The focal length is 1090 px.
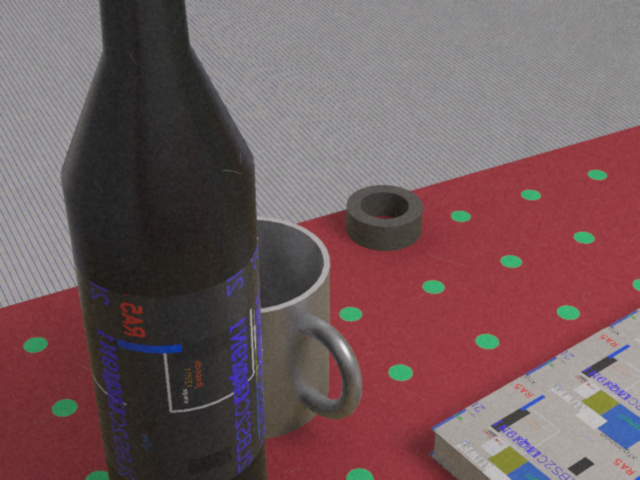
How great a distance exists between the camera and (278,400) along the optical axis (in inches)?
21.72

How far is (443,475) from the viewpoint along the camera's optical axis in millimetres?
544

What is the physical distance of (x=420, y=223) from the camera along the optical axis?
708 mm

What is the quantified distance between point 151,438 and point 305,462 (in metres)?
0.112

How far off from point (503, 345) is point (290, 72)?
2.262 m

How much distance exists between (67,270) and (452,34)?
4.579 feet

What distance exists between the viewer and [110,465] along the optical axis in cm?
49.6

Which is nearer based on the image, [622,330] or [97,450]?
[97,450]

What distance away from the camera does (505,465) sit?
524 millimetres

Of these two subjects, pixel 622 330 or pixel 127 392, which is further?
pixel 622 330

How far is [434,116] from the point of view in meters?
2.631

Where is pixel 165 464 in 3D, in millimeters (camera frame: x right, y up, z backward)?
(-67, -97, -472)

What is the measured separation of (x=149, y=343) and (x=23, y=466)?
160mm

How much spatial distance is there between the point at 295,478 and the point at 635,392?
183 millimetres

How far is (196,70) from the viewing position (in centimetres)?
40.0

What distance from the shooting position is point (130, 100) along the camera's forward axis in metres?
0.390

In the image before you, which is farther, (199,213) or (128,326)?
(128,326)

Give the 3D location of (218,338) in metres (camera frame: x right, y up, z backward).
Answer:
(-0.041, -0.040, -0.440)

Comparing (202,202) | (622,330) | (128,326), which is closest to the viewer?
(202,202)

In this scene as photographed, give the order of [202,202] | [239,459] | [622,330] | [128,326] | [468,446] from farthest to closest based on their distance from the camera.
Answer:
[622,330]
[468,446]
[239,459]
[128,326]
[202,202]

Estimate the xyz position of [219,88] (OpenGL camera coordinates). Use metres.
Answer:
(-0.254, 0.383, -2.750)

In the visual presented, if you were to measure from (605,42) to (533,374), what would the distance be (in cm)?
256.5

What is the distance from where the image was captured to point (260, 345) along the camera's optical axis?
47.6 cm
